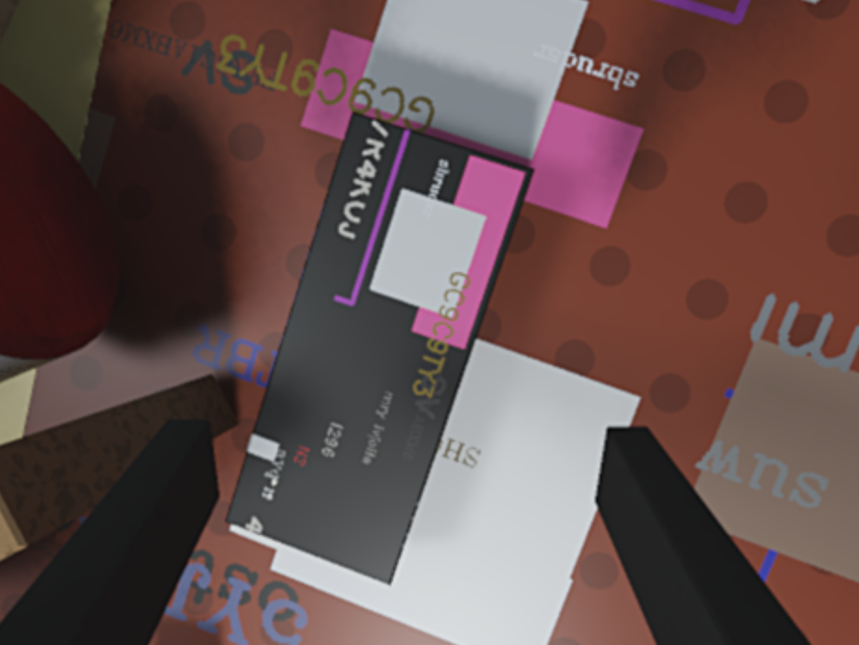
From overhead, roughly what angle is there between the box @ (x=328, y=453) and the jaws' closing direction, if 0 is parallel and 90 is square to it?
73 degrees
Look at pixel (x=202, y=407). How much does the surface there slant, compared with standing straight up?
0 degrees
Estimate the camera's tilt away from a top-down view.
7 degrees
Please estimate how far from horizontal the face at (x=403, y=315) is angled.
0 degrees
